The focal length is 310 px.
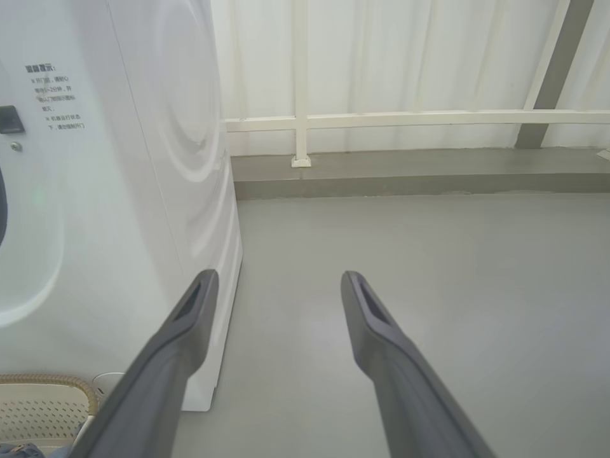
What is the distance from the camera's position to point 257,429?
456 mm

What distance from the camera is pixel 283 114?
1173mm

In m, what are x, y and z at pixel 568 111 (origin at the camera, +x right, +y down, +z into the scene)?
(0.897, -0.401, 1.169)

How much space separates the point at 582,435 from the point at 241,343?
0.561 metres

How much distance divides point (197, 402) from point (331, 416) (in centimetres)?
21.2

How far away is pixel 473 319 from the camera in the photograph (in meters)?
0.661

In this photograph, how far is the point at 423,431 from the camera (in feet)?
0.191

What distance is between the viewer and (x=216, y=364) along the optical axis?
0.496m

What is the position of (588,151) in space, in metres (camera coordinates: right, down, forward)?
(1.067, -0.292, 1.284)

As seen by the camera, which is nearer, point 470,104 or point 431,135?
point 470,104

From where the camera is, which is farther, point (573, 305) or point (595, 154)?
point (595, 154)

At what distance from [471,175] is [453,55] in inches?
15.22

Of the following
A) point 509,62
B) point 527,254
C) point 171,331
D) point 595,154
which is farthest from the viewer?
point 595,154

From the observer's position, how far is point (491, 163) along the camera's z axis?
1206mm

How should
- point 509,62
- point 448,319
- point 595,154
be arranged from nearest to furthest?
point 448,319
point 509,62
point 595,154

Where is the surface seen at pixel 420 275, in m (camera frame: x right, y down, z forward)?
(0.275, 0.112, 0.779)

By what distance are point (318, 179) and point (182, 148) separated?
75.0 centimetres

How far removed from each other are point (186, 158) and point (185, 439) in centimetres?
40.8

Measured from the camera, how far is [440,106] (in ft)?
3.819

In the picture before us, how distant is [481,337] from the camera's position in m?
0.621

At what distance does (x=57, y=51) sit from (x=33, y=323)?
313 mm

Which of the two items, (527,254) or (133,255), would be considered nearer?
(133,255)

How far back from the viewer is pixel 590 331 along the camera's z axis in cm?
63.6
